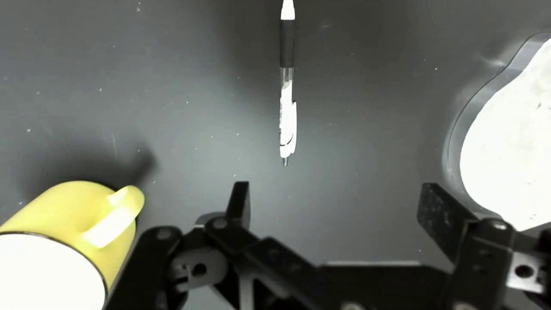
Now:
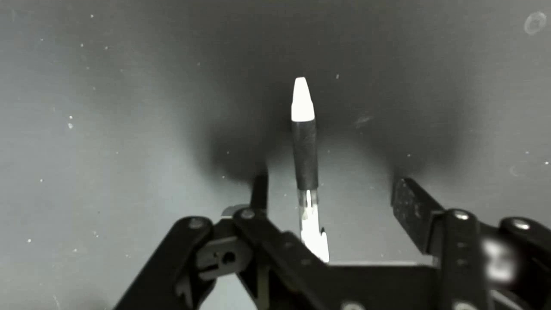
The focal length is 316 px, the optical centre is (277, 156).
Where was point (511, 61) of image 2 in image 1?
out of view
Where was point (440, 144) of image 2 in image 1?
[371, 50]
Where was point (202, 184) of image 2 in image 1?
[218, 61]
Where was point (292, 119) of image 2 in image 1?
[281, 18]
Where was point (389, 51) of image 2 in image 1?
out of view
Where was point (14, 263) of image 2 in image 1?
[88, 106]
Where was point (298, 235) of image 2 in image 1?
[278, 105]
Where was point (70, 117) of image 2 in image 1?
[138, 4]
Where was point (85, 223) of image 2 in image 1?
[139, 81]
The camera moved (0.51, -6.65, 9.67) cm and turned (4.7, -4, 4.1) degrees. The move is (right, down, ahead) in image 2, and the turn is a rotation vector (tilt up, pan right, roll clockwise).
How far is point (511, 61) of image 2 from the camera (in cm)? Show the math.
Same point in image 1: out of view, so can't triangulate
Depth ≈ 15.5 cm
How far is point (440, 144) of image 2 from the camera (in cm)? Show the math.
Same point in image 1: (371, 50)
Lens distortion: small
Corrected for the turn = (371, 50) rotated by (-4.7, 4, -4.1) degrees = (386, 69)
Parallax in y = 69 - 144 = -75 px
Pixels from centre = 69 - 156 = -87 px
Depth = (focal length · move down - pixels from centre · move ahead) / parallax = (316 · (-6.65) - (-87) · 9.67) / (-75) = (-2101.4 - (-841.29)) / (-75) = -1260.11 / (-75) = 16.8 cm
